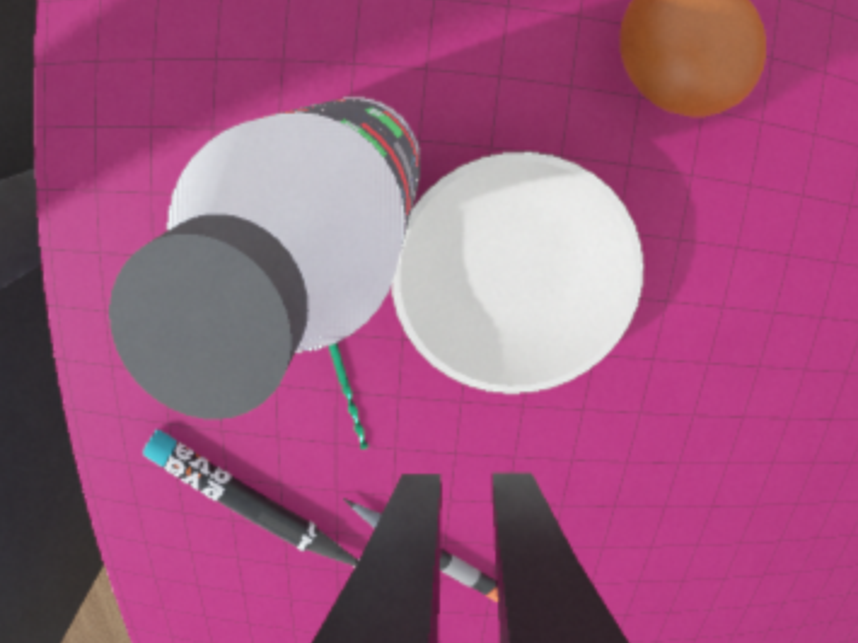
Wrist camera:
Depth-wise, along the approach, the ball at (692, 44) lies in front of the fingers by 12 centimetres.
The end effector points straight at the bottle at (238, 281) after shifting 3 centimetres to the left and 3 centimetres up.
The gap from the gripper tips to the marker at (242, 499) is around 23 centimetres.
